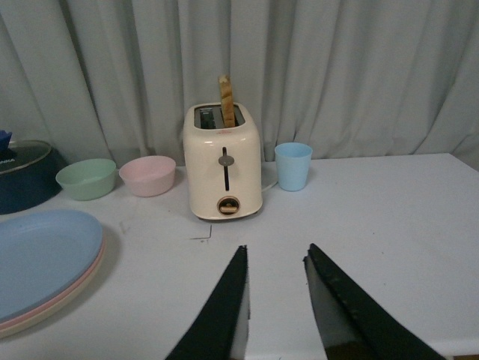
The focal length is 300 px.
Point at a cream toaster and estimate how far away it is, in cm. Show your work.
Location: (221, 154)
Edge pixels: (185, 162), (259, 159)
Span in pixels = √((259 - 185)² + (162 - 159)²) = 74 px
Real span ≈ 12.4 cm
Depth = focal length × real span / span in pixels = 300 × 12.4 / 74 = 50.3 cm
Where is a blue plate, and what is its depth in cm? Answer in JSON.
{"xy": [49, 247], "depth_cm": 49.1}
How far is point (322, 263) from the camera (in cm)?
8.6
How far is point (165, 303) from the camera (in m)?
0.40
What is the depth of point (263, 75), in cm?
60.5
